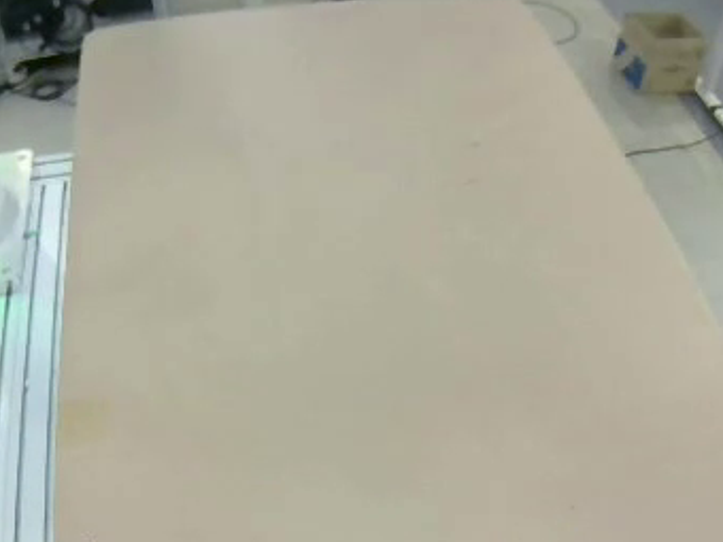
> Which one is deeper in the image, point x=721, y=177 or point x=156, y=407? Reply in plain English.
Looks like point x=721, y=177.
> Point x=156, y=407 from the bare tabletop @ x=379, y=351, distance? Reply in plain English.
I'd say 19.1 cm.
> Find the depth of the bare tabletop @ x=379, y=351. Reply in plain English.
It's about 64.3 cm away.
> Camera distance of point x=526, y=288? Reply in plain English.
It's 70.1 cm away.
> please estimate depth for point x=141, y=107
Reply in plain English.
It's roughly 84.8 cm from the lens.
> Give me the range from the camera to point x=273, y=347. Reply in plain English.
It's about 64.1 cm away.
> What is the distance between the camera and point x=628, y=411? Reply in plain English.
Close to 62.0 cm.
> Give me the range from the camera to point x=303, y=324. Reply in plain English.
Around 65.9 cm.
